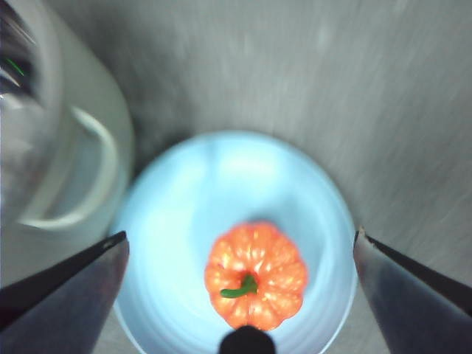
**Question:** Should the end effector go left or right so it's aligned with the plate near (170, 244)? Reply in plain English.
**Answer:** Compared with the jaws, the plate is off to the left.

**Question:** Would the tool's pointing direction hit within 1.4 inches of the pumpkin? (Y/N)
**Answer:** N

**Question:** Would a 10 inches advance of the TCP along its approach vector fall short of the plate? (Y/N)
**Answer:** N

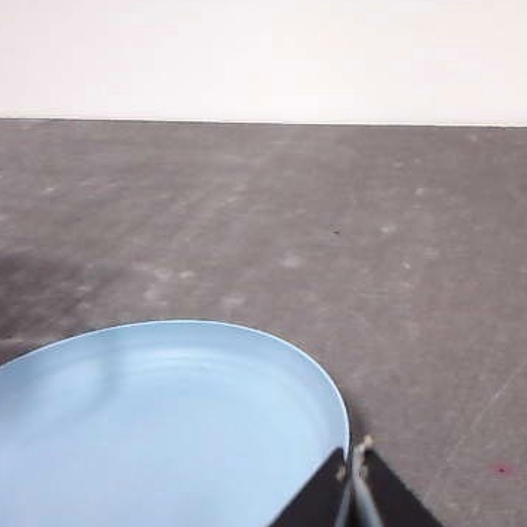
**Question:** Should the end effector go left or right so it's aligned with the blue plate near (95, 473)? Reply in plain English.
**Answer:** Compared with the jaws, the blue plate near (95, 473) is off to the left.

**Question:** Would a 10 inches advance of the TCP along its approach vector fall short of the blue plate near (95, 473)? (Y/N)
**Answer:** N

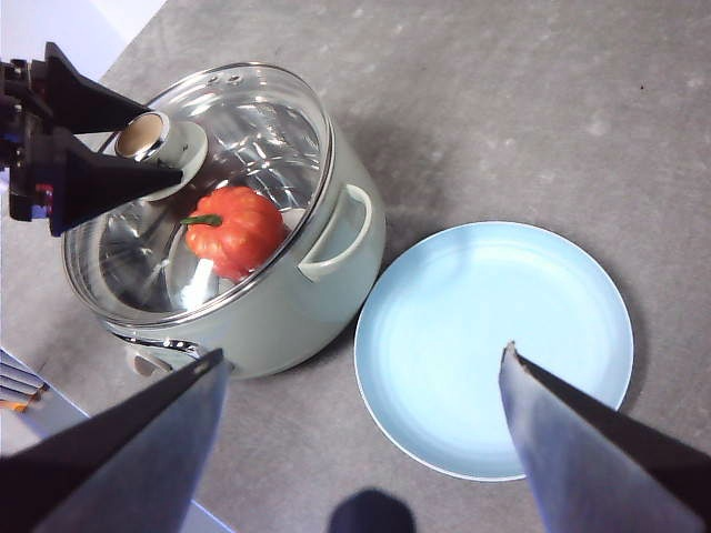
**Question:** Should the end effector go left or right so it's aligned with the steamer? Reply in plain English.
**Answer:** Compared with the jaws, the steamer is off to the left.

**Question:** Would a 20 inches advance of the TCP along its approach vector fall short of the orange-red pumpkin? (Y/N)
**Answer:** N

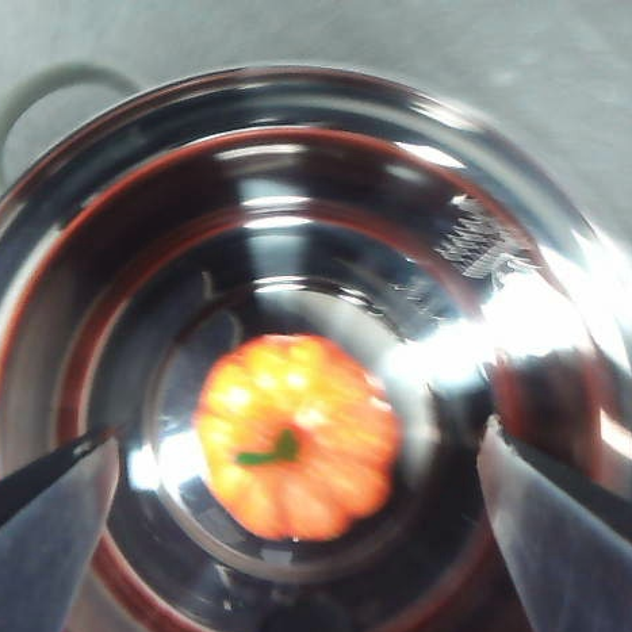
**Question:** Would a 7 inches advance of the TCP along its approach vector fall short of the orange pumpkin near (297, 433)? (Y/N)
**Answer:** N

